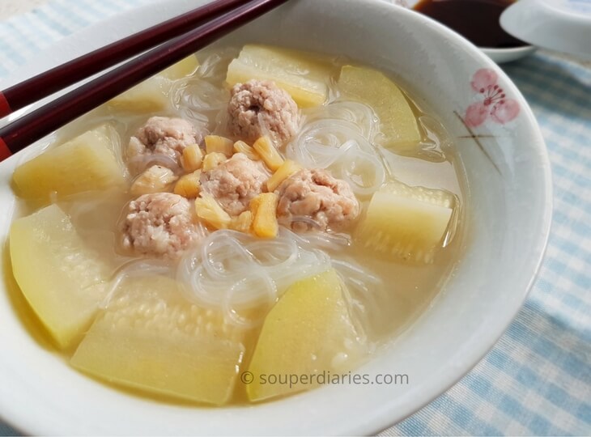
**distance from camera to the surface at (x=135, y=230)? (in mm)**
263 millimetres

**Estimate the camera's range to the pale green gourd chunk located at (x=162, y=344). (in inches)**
9.3 inches

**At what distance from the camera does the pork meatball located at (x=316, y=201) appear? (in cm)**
26.3 centimetres

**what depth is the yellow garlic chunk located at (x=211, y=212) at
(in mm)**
266 millimetres

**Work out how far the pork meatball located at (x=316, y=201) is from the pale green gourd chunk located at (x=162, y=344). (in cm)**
6.9 centimetres

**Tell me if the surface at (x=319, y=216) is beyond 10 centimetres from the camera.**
yes

